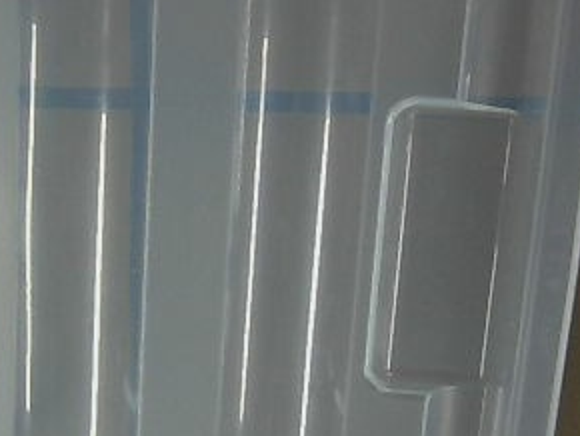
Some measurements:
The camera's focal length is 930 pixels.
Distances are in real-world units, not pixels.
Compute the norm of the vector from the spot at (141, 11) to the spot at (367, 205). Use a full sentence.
distance from the spot at (141, 11) to the spot at (367, 205) is roughly 14.2 cm
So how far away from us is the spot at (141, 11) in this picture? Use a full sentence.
The depth of the spot at (141, 11) is 43.2 cm.
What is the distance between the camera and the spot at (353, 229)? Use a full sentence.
The camera is separated from the spot at (353, 229) by 45.7 cm.
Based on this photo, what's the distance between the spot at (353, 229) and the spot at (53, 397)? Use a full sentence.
The distance separating the spot at (353, 229) and the spot at (53, 397) is roughly 17.4 cm.
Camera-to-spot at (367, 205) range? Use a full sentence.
The distance from the camera to the spot at (367, 205) is 45.5 cm.
